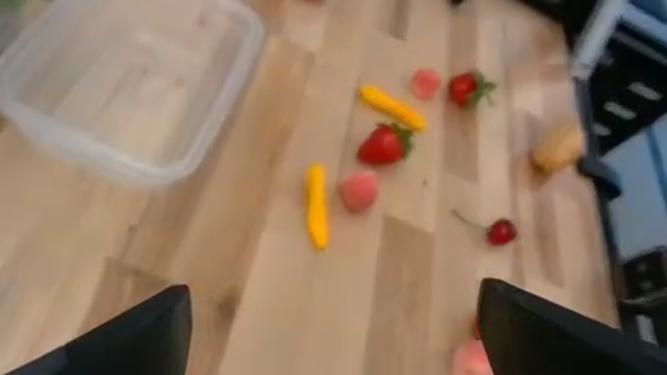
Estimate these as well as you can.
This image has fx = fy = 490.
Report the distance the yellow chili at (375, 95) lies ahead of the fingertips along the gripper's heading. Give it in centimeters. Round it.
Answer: 35 centimeters.
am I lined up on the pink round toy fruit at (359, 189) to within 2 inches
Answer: No.
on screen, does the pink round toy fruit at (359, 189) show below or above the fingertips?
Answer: Above.
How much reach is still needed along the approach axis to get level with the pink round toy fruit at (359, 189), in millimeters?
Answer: 248 millimeters.
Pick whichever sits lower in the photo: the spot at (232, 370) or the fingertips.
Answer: The spot at (232, 370).
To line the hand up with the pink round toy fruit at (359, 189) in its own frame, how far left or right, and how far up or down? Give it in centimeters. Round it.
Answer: Right by 4 centimeters and down by 5 centimeters.
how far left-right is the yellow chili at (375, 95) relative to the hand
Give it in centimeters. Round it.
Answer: Right by 7 centimeters.
